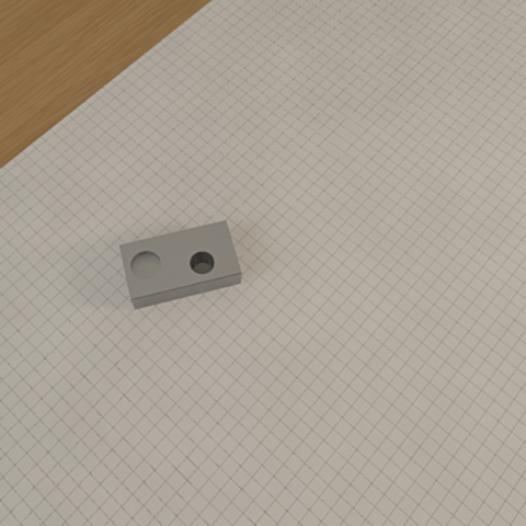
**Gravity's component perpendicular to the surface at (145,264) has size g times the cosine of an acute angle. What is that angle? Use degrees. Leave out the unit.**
0

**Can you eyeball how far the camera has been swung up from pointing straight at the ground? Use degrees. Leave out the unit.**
23

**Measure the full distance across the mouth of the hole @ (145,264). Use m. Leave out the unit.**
0.02

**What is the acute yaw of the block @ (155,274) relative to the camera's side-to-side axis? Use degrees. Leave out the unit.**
16

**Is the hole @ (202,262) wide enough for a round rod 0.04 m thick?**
no

